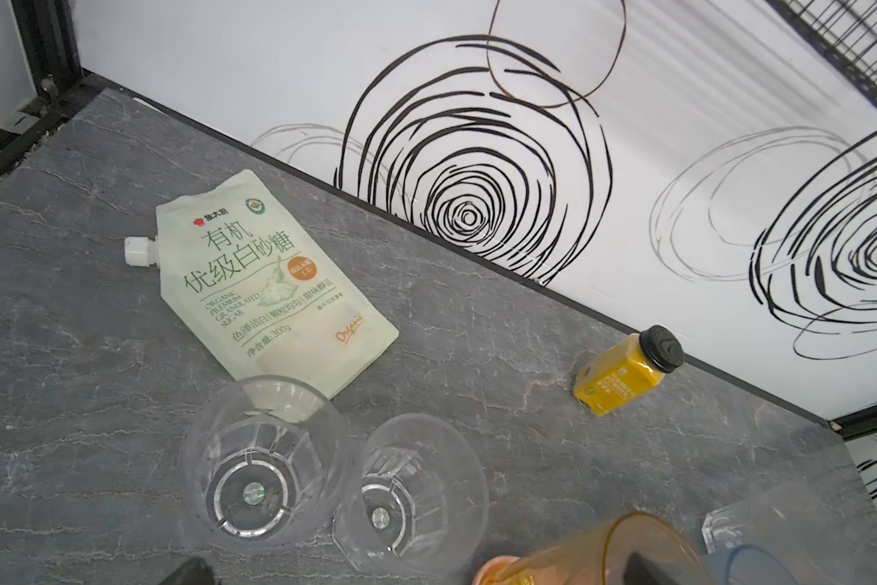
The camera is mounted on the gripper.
the yellow bottle at (623, 374) horizontal side vs hand ... Right.
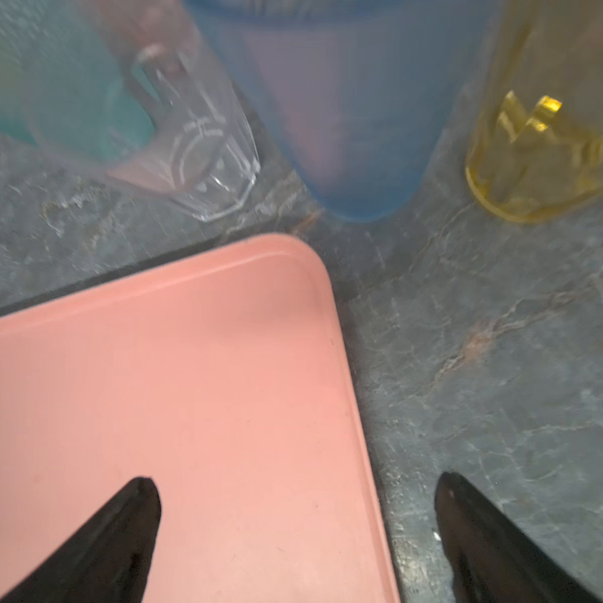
the pink tray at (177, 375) horizontal side vs hand ... Left.
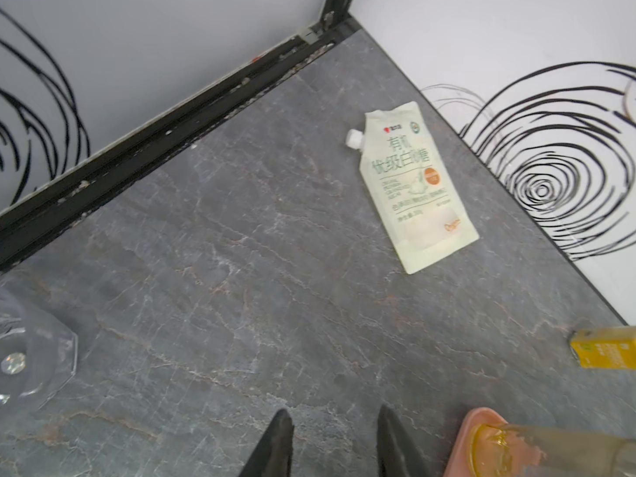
the pale pouch horizontal side vs hand ... Right.
